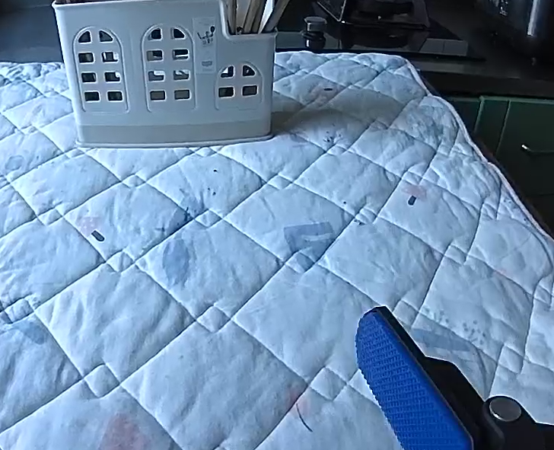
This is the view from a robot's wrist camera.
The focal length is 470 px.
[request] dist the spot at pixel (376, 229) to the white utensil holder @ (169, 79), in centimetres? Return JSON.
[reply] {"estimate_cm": 21.5}
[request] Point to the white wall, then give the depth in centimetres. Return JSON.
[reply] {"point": null, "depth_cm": null}
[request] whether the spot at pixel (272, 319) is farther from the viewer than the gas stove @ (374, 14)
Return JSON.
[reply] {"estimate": false}
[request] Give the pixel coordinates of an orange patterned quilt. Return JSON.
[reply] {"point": null}
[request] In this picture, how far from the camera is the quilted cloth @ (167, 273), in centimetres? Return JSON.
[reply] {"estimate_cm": 30.2}
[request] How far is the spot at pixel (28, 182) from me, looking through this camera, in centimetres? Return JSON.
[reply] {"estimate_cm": 36.1}
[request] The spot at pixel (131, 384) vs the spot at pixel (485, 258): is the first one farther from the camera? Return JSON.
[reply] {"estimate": false}
